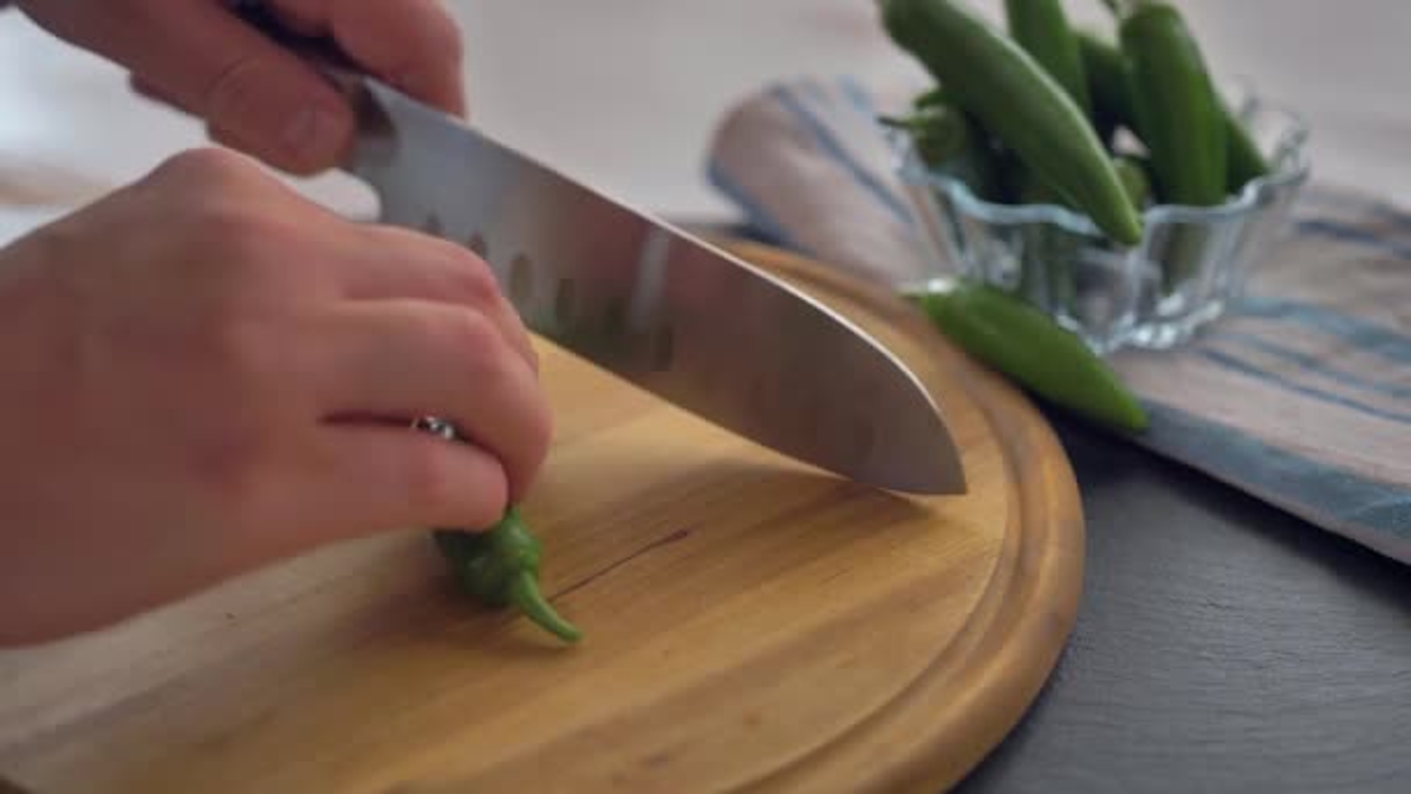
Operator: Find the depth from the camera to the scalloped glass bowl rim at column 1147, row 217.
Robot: 64.0 centimeters
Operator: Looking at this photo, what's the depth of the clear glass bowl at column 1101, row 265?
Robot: 65.7 centimeters
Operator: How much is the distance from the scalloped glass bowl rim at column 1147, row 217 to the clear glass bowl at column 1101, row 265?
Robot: 2.4 centimeters
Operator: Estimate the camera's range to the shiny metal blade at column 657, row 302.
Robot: 57.8 centimeters
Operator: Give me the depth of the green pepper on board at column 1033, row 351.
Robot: 62.2 centimeters
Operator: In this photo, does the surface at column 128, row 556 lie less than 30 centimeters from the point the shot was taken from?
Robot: no
